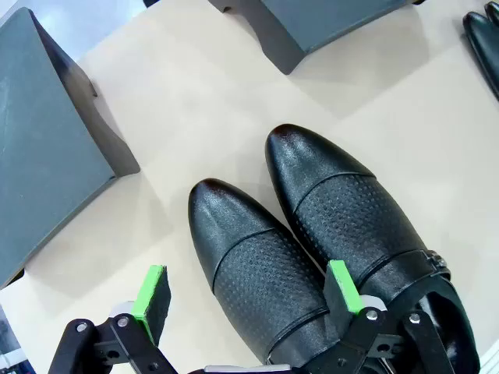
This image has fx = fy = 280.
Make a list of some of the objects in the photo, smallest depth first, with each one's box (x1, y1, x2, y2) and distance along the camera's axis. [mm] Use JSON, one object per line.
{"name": "black leather shoe", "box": [189, 179, 338, 367], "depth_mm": 185}
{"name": "black leather shoe", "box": [266, 125, 480, 374], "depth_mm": 193}
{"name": "gray shoe box", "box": [0, 8, 140, 286], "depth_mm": 198}
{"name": "gray shoe box", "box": [209, 0, 408, 74], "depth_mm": 203}

